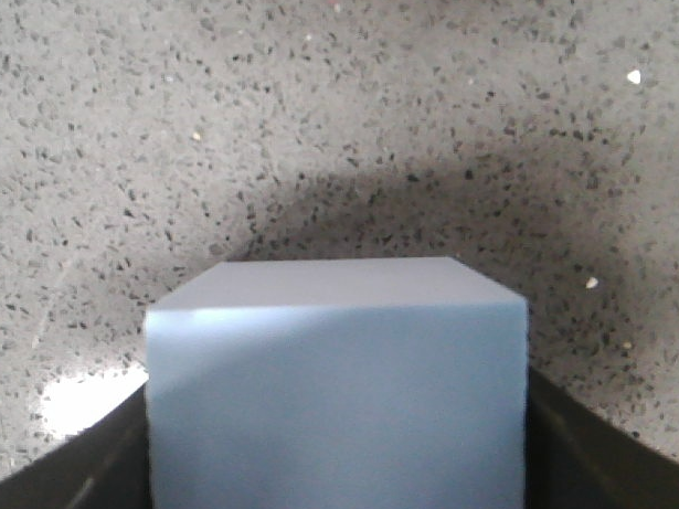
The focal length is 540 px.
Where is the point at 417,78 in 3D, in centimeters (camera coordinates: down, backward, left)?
(-4.6, -14.1, -2.0)

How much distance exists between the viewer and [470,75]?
14.1 centimetres

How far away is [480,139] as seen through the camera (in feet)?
0.468

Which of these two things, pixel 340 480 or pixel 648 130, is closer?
pixel 340 480

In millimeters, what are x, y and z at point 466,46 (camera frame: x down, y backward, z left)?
(-54, -140, -33)

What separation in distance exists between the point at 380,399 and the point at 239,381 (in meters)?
0.022

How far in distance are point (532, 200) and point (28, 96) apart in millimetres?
135

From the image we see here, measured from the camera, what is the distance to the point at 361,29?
0.458ft

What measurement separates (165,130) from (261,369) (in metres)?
0.082

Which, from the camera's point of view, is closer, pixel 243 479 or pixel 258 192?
pixel 243 479

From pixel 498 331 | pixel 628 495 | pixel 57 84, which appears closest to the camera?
pixel 628 495

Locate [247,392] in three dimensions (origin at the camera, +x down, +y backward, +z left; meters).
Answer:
(0.022, -0.086, 0.014)

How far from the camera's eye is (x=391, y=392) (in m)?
0.086

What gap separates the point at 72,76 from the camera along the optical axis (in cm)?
14.0

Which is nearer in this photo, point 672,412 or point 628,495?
point 628,495

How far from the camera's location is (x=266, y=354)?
86mm

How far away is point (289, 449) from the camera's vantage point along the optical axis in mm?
87

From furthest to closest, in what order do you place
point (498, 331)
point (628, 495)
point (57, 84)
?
point (57, 84)
point (498, 331)
point (628, 495)

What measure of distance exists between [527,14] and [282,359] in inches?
4.36

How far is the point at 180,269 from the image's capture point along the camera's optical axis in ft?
0.478

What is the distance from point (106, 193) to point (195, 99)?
34 millimetres

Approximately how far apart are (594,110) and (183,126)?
0.352 ft

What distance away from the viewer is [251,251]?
0.145 meters
